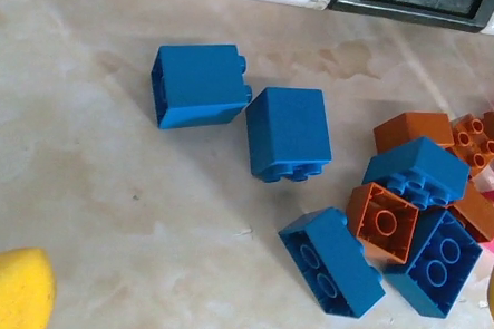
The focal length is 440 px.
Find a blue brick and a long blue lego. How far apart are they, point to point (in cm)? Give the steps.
Blue brick: pixel (200, 88), depth ≈ 20.4 cm
Long blue lego: pixel (417, 171), depth ≈ 21.7 cm
Difference across the image ≈ 11.3 cm
Depth difference = 21.7 − 20.4 = 1.3 cm
Distance = √(difference across the image² + depth difference²) = √(11.3² + 1.3²) = 11.4 cm
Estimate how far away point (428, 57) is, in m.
0.311
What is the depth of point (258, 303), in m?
0.212
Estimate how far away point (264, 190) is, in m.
0.233
